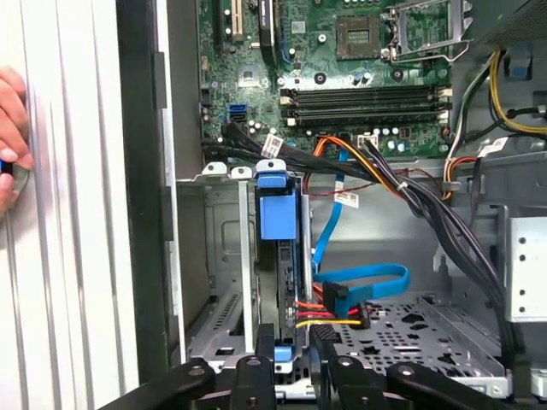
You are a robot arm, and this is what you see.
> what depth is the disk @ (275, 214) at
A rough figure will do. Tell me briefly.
Somewhere near 204 mm.
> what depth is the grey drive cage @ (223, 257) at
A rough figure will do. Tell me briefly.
Somewhere near 364 mm.
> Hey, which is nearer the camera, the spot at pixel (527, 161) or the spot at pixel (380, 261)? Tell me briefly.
Going with the spot at pixel (527, 161).
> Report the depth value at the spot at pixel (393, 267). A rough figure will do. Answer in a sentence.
Its depth is about 228 mm.
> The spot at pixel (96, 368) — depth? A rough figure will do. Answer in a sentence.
Its depth is about 387 mm.
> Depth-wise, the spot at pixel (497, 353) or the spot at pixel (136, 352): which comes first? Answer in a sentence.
The spot at pixel (136, 352) is the nearer one.
